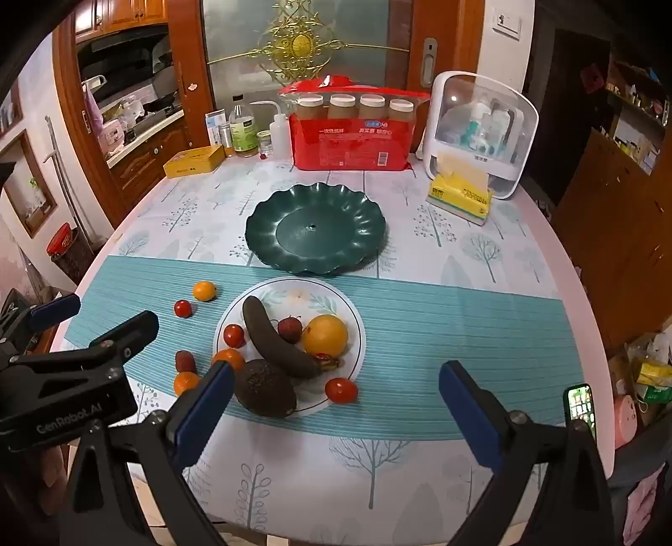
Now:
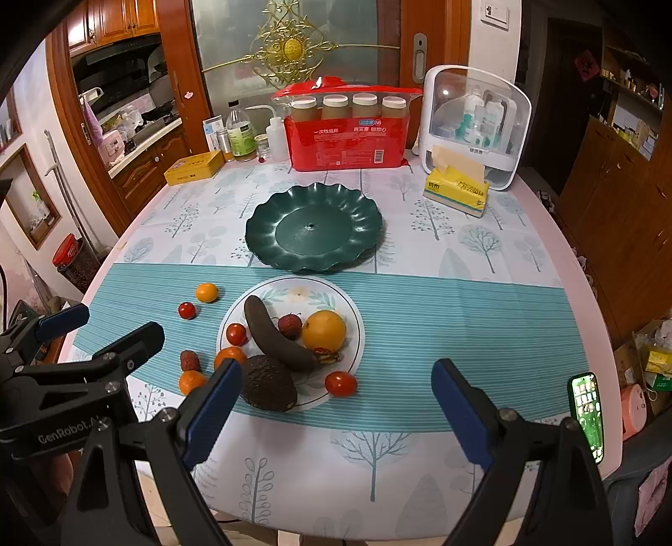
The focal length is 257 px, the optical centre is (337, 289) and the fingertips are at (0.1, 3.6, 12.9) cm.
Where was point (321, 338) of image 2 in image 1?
[322, 343]
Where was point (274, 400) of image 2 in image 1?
[272, 406]
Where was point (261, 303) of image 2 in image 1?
[260, 304]
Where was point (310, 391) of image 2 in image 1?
[309, 397]
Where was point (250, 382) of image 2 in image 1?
[249, 388]
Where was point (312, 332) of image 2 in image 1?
[313, 337]
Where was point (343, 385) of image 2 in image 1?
[343, 392]
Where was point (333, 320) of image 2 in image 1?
[334, 325]
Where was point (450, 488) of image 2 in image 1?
[446, 497]
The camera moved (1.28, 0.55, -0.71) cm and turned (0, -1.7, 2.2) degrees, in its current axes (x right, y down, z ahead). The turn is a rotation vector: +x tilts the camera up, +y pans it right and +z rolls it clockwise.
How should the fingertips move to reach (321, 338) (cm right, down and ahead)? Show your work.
Match in image 1: (322, 343)
Lens distortion: small
Corrected for the turn = (322, 343) rotated by (0, 1.7, -2.2) degrees = (332, 343)
Parallax in x = 332 - 321 = 11 px
Pixels from centre = 332 - 337 = -5 px
Depth = (focal length * move right - pixels from centre * move ahead) / parallax = (257 * 1.28 - (-5) * (-0.71)) / 11 = (328.96 - 3.55) / 11 = 325.41 / 11 = 29.6 cm
Right of the camera = (x - centre x) * depth / focal length = (321 - 337) * 29.6 / 257 = -1.8 cm
Down from the camera = (y - centre y) * depth / focal length = (338 - 289) * 29.6 / 257 = 5.6 cm
Offset = (right, down, depth) - fingertips = (-1.8, 5.6, 29.6) - (0.1, 3.6, 12.9) = (-1.9, 2.0, 16.7) cm
If I closed now, would that point be between the fingertips? no
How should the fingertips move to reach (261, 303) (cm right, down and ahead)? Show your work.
Match in image 1: (260, 304)
Lens distortion: small
Corrected for the turn = (260, 304) rotated by (0, 1.7, -2.2) degrees = (269, 307)
Parallax in x = 269 - 261 = 8 px, too small to triangulate
Depth ~ 33.9 cm
Right of the camera ~ -10.4 cm
Down from the camera ~ 1.9 cm
Offset = (right, down, depth) - fingertips = (-10.4, 1.9, 33.9) - (0.1, 3.6, 12.9) = (-10.5, -1.7, 21.0) cm
If I closed now, would that point be between the fingertips? no
